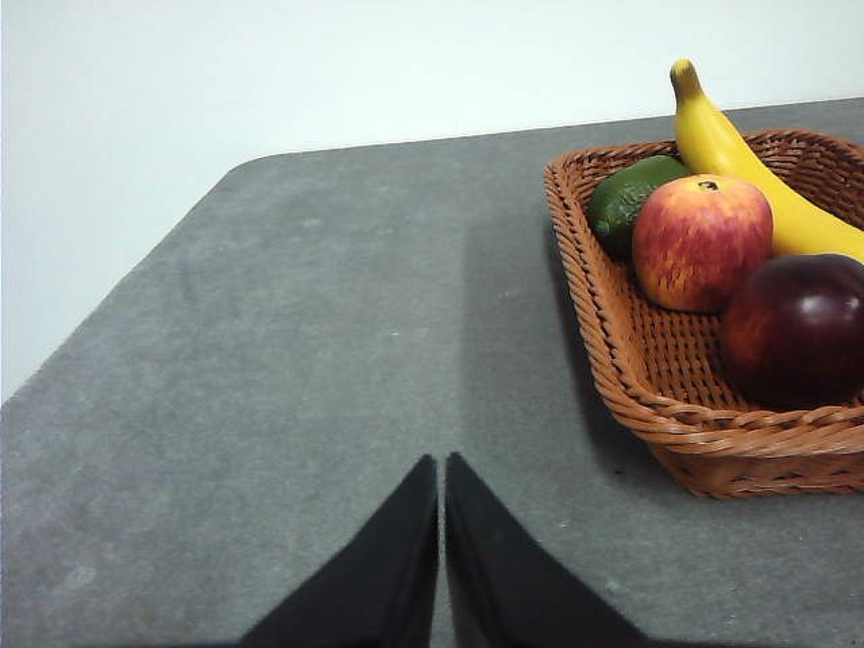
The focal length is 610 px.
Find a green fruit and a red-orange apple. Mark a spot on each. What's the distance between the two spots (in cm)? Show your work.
Green fruit: pixel (632, 199), depth ≈ 36.9 cm
Red-orange apple: pixel (701, 242), depth ≈ 30.7 cm
Gap in the image plane ≈ 3.8 cm
Depth gap = 36.9 − 30.7 = 6.2 cm
Straight-line distance = √(gap in the image plane² + depth gap²) = √(3.8² + 6.2²) = 7.3 cm
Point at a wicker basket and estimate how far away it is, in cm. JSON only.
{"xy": [635, 371], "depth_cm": 24.0}
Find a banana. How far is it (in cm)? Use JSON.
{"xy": [736, 158], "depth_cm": 37.3}
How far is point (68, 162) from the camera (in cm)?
73.7
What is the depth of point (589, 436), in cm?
28.7
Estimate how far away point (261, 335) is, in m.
0.393
